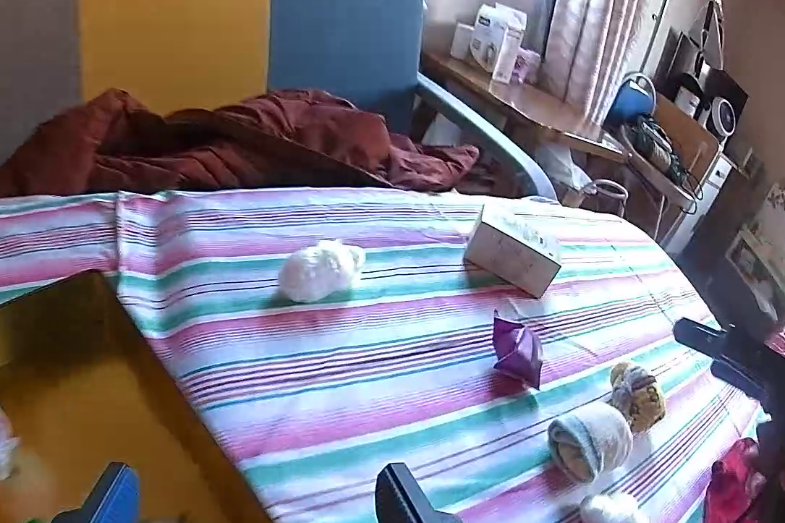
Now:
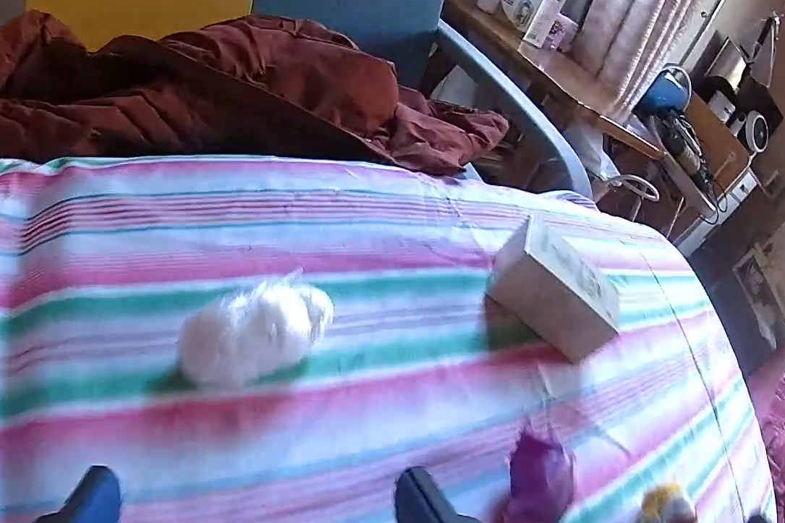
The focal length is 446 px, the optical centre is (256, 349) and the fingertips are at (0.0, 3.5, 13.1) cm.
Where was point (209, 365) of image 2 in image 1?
[298, 285]
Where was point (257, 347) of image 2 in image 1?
[326, 275]
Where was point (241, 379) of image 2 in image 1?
[317, 294]
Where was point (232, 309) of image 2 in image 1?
[308, 254]
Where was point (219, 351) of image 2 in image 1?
[304, 276]
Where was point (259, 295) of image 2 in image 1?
[322, 247]
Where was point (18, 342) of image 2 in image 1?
[167, 290]
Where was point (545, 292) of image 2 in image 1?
[500, 246]
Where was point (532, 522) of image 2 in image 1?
[517, 376]
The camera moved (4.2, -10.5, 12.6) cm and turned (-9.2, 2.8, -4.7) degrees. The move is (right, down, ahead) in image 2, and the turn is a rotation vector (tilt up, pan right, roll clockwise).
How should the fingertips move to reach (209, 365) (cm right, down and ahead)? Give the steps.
In image 1: (298, 285)
Lens distortion: small
Corrected for the turn = (298, 285) rotated by (9.2, -2.8, 4.7) degrees = (285, 213)
Shift in y = 213 - 365 = -152 px
Pixels from centre = 213 - 349 = -136 px
Depth = (focal length · move down - pixels from centre · move ahead) / shift = (446 · (-10.5) - (-136) · 12.6) / (-152) = (-4683 - (-1713.6)) / (-152) = -2969.4 / (-152) = 19.5 cm
Right of the camera = (x - centre x) · depth / focal length = (209 - 256) · 19.5 / 446 = -2.1 cm
Down from the camera = (y - centre y) · depth / focal length = (365 - 349) · 19.5 / 446 = 0.7 cm
From the fingertips = (right, down, depth) - fingertips = (-2.1, 0.7, 19.5) - (0.0, 3.5, 13.1) = (-2.1, -2.8, 6.4) cm
Between the fingers? no
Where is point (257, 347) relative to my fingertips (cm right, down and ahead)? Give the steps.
In image 1: (326, 275)
Lens distortion: small
Corrected for the turn = (326, 275) rotated by (9.2, -2.8, 4.7) degrees = (315, 205)
Shift in y = 205 - 347 = -142 px
Pixels from centre = 205 - 349 = -144 px
Depth = (focal length · move down - pixels from centre · move ahead) / shift = (446 · (-10.5) - (-144) · 12.6) / (-142) = (-4683 - (-1814.4)) / (-142) = -2868.6 / (-142) = 20.2 cm
Right of the camera = (x - centre x) · depth / focal length = (257 - 256) · 20.2 / 446 = 0.0 cm
Down from the camera = (y - centre y) · depth / focal length = (347 - 349) · 20.2 / 446 = -0.1 cm
From the fingertips = (right, down, depth) - fingertips = (0.0, -0.1, 20.2) - (0.0, 3.5, 13.1) = (0.0, -3.6, 7.1) cm
Between the fingers? no
